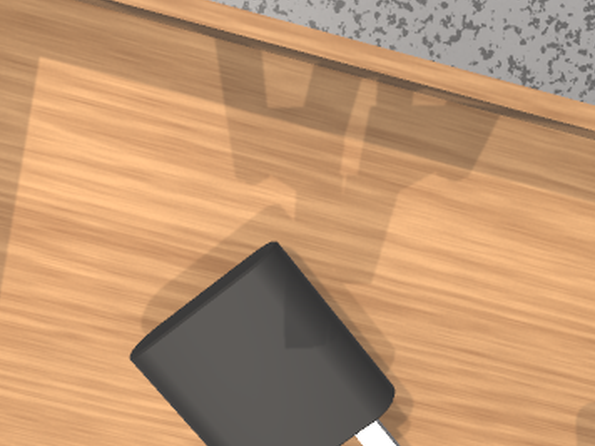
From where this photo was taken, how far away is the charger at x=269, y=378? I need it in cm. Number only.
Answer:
15.7
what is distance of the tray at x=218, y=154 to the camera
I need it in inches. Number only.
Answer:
6.4
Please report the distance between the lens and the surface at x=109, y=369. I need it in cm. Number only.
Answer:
17.4
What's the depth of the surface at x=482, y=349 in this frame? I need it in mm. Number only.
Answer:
173
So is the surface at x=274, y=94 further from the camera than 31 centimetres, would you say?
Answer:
no
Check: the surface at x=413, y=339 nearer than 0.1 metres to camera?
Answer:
no
